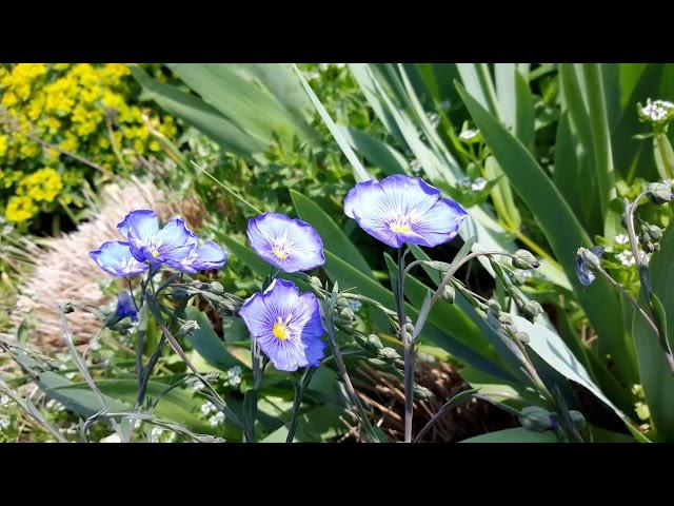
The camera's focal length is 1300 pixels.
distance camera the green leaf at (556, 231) 540 mm
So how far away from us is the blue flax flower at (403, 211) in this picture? 368 mm
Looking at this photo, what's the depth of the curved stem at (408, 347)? 351 mm
